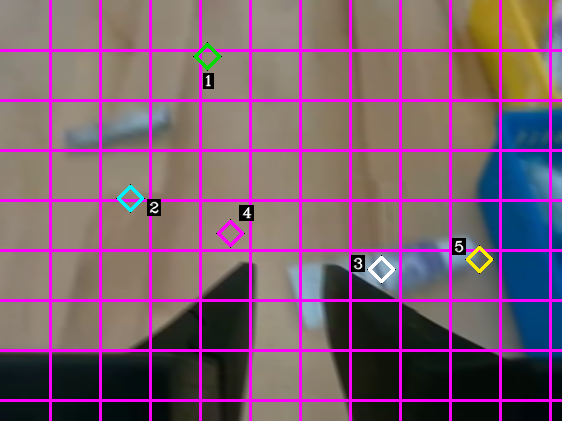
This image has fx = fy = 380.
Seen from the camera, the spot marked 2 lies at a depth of twenty-five centimetres.
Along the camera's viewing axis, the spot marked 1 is thirty centimetres out.
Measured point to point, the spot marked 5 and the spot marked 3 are seven centimetres apart.
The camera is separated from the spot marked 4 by twenty-four centimetres.
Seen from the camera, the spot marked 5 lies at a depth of twenty-three centimetres.
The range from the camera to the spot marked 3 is twenty-one centimetres.
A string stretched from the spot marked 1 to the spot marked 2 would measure thirteen centimetres.
